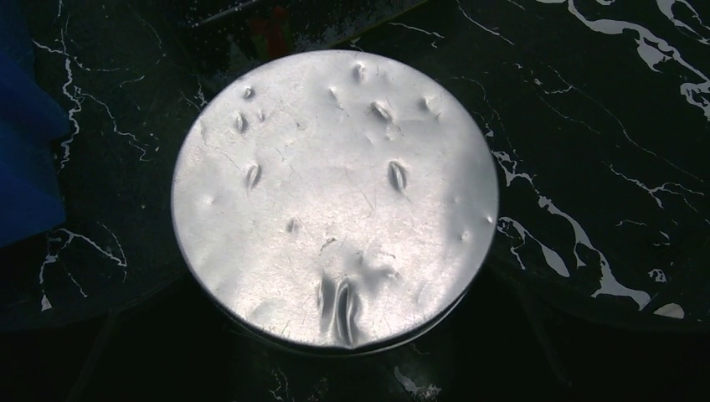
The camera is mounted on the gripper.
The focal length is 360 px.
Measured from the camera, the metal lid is 0.089 m away.
